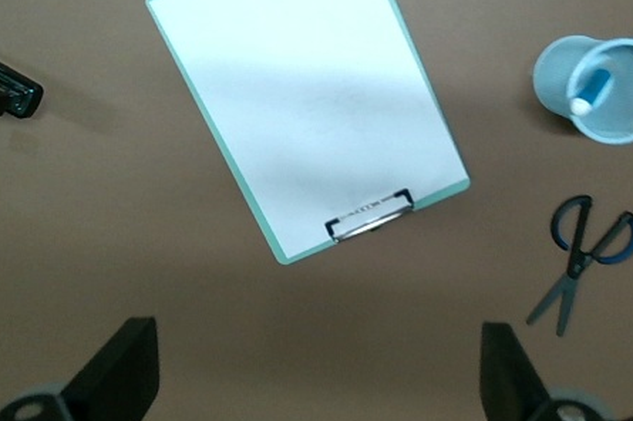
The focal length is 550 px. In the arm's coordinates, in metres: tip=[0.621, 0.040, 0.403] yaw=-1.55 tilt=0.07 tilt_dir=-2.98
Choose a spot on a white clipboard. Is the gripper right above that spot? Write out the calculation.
White clipboard: pixel (286, 36)
Going straight down, the gripper lands at: (342, 122)
Offset right in the picture ≈ -0.053 m
Offset up in the picture ≈ 0.087 m
Picture right, in the arm's axes = (cos(yaw), sin(yaw)) = (cos(-1.55), sin(-1.55)) = (0.021, -1.000)
Picture up, in the arm's axes = (-sin(yaw), cos(yaw)) = (1.000, 0.021)
Move = offset right × picture right + offset up × picture up = -0.053 × (0.021, -1.000) + 0.087 × (1.000, 0.021) = (0.086, 0.055) m
New position = tip + move = (0.621, 0.040) + (0.086, 0.055) = (0.707, 0.095) m
Distance to move = √(0.086² + 0.055²) = 0.102 m
Lined up (within 0.02 m)? 0.102 ≥ 0.02, so no
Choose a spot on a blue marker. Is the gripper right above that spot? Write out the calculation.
Blue marker: pixel (586, 97)
Going straight down, the gripper lands at: (342, 122)
Offset right in the picture ≈ 0.211 m
Offset up in the picture ≈ 0.034 m
Picture right, in the arm's axes = (cos(yaw), sin(yaw)) = (cos(-1.55), sin(-1.55)) = (0.021, -1.000)
Picture up, in the arm's axes = (-sin(yaw), cos(yaw)) = (1.000, 0.021)
Move = offset right × picture right + offset up × picture up = 0.211 × (0.021, -1.000) + 0.034 × (1.000, 0.021) = (0.038, -0.210) m
New position = tip + move = (0.621, 0.040) + (0.038, -0.210) = (0.659, -0.170) m
Distance to move = √(0.038² + (-0.210)²) = 0.213 m
Lined up (within 0.02 m)? 0.213 ≥ 0.02, so no
